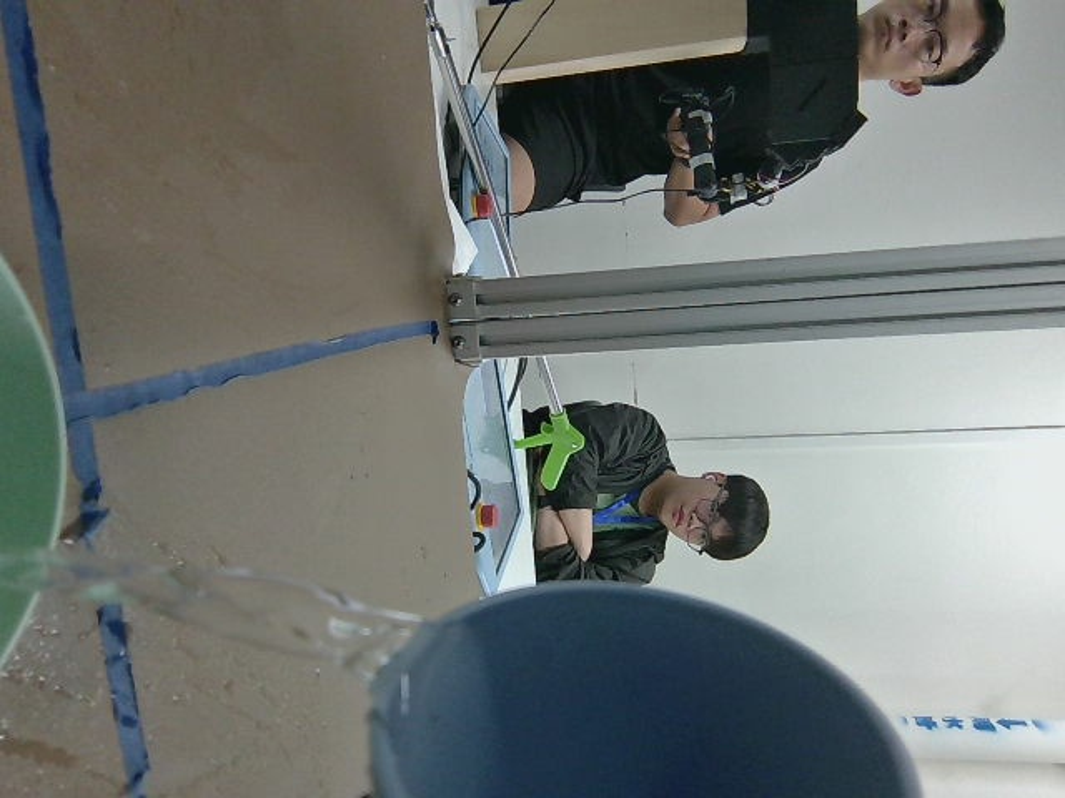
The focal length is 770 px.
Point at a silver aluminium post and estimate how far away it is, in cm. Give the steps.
Position in the image: (749, 300)
Edge pixels: (754, 260), (759, 342)
Apparent size = √((759 − 754)² + (342 − 260)²) = 82 px
Real size ≈ 5.8 cm
Depth = focal length × real size ÷ apparent size = 770 × 5.8 ÷ 82 = 54.5 cm
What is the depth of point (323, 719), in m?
0.382
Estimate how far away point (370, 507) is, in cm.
45.0
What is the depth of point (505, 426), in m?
1.086
